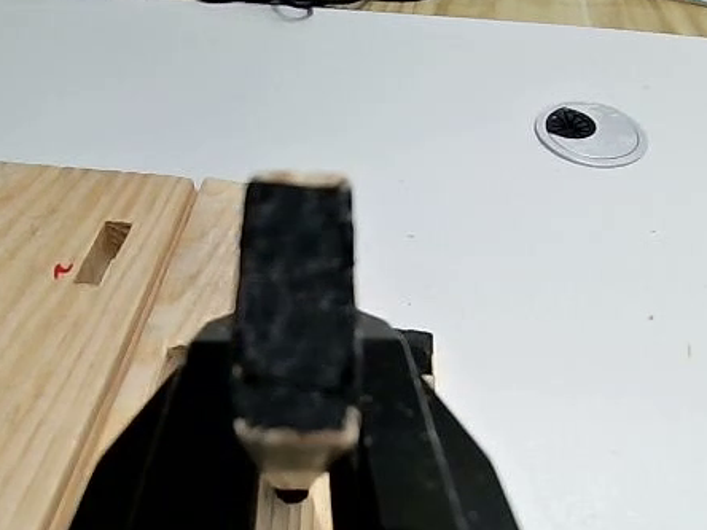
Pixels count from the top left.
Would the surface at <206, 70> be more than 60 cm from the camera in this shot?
No
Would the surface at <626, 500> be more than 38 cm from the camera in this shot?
No
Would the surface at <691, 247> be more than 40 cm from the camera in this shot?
No
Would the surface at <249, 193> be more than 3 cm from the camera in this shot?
Yes
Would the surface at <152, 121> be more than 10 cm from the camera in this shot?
Yes
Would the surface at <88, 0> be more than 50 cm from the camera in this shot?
No
